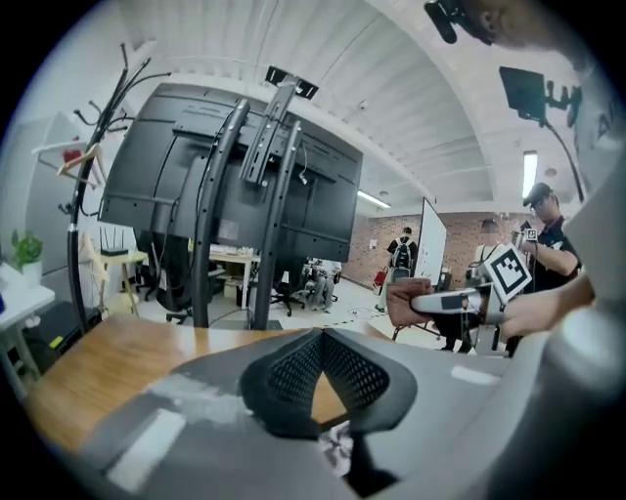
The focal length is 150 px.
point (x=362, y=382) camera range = 2.4in
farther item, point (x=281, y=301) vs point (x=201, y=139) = Point (x=281, y=301)
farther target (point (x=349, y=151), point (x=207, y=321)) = Point (x=349, y=151)
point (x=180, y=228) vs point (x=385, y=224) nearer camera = Point (x=180, y=228)
